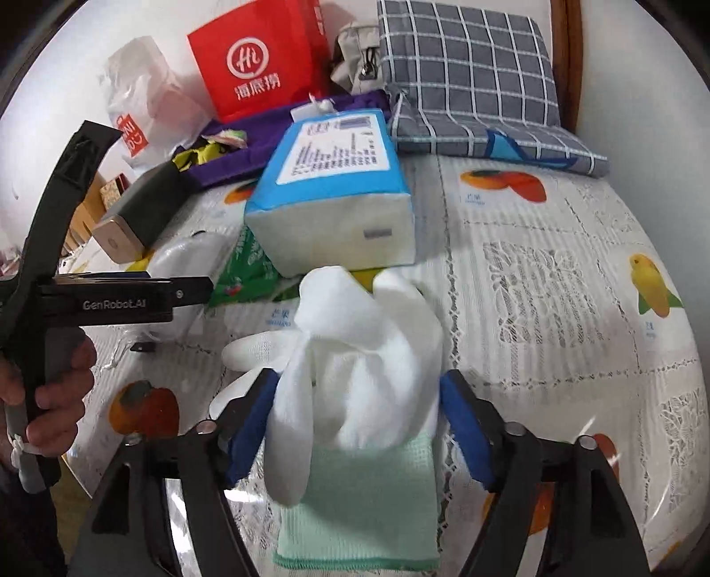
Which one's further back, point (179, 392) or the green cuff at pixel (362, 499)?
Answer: Point (179, 392) sits farther back.
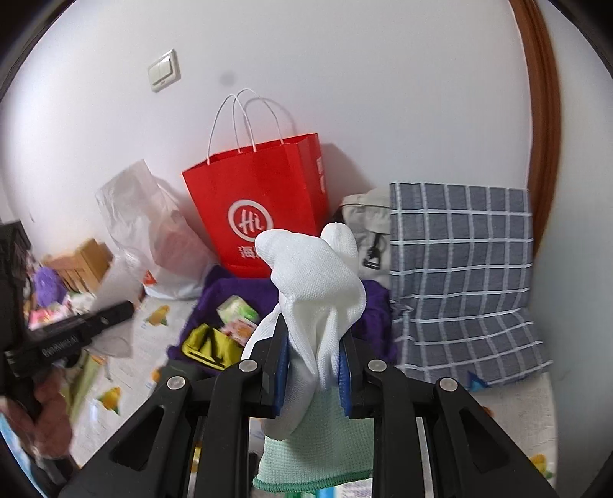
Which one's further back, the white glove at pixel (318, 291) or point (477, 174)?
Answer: Point (477, 174) sits farther back.
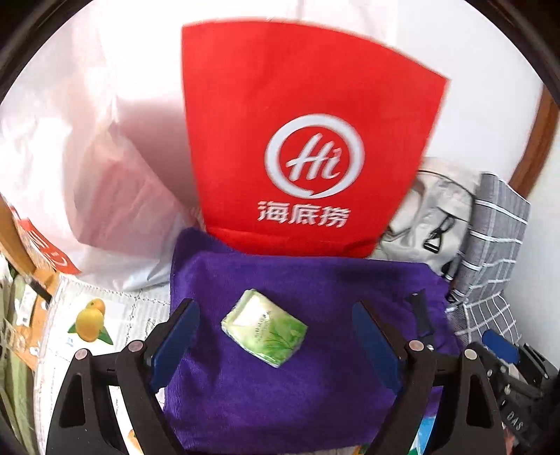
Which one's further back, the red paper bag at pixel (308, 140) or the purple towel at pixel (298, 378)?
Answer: The purple towel sits farther back.
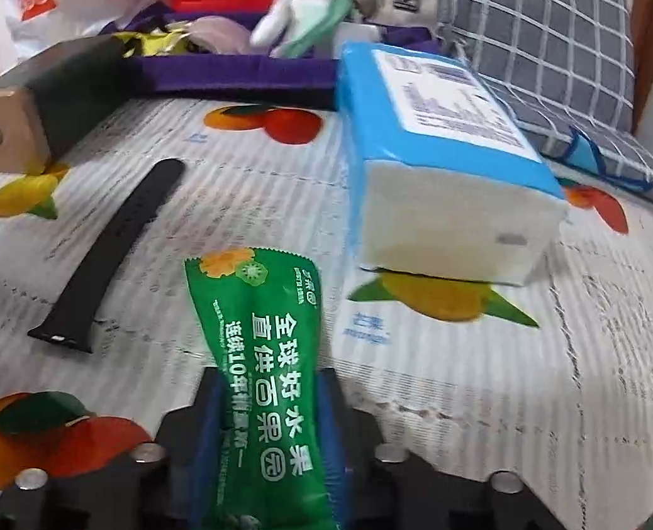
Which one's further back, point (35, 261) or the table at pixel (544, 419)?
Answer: Point (35, 261) sits farther back.
